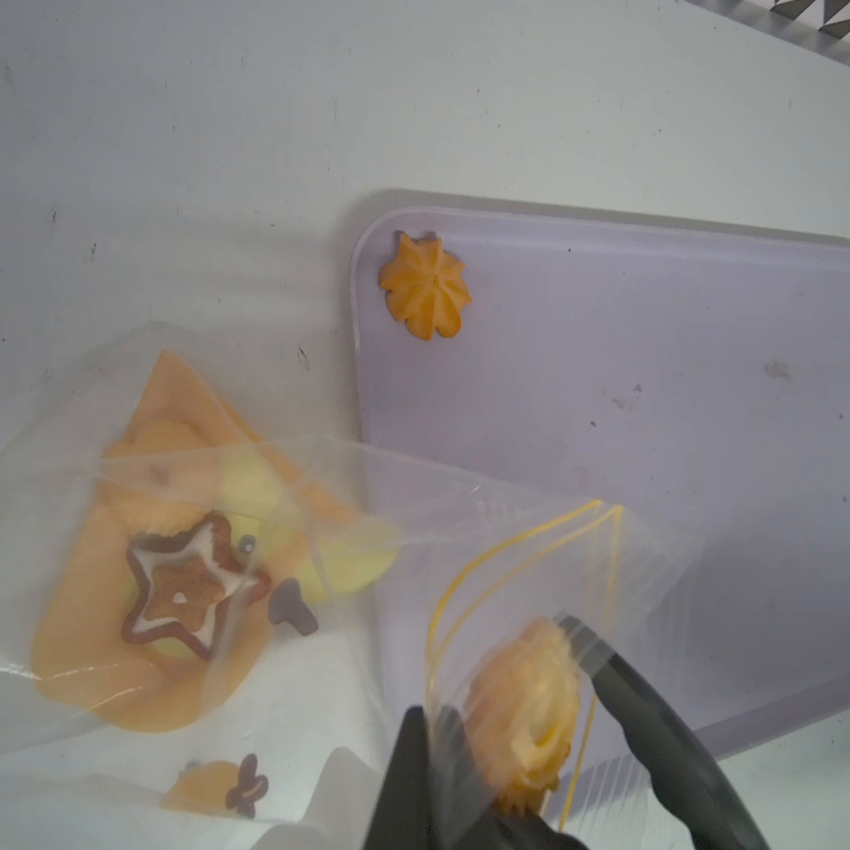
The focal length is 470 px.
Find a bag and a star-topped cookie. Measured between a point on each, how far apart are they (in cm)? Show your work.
Bag: pixel (183, 618), depth ≈ 18.5 cm
Star-topped cookie: pixel (193, 576), depth ≈ 18.6 cm
Gap in the image plane ≈ 1.5 cm
Depth gap = 18.6 - 18.5 = 0.1 cm
Total distance = sqrt(gap in the image plane^2 + depth gap^2) = sqrt(1.5^2 + 0.1^2) = 1.5 cm
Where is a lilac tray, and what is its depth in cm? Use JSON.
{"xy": [678, 373], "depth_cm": 28.4}
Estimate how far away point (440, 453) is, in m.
0.230
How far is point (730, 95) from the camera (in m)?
0.316
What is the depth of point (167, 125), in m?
0.200
